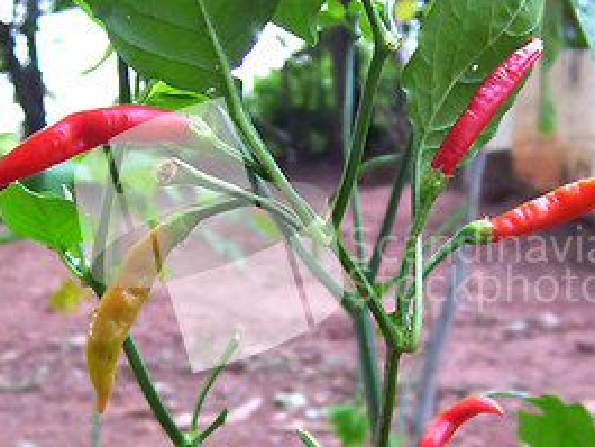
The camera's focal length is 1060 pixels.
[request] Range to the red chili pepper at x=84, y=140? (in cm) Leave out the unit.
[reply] 23
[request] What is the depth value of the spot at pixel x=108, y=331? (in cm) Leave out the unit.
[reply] 23
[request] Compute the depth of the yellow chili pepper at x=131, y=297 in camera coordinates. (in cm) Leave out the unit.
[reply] 23
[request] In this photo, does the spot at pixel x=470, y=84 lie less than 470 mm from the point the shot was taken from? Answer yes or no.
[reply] yes
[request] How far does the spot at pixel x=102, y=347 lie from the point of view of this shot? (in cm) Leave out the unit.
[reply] 24
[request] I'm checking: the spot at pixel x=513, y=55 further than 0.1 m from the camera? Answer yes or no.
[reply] yes
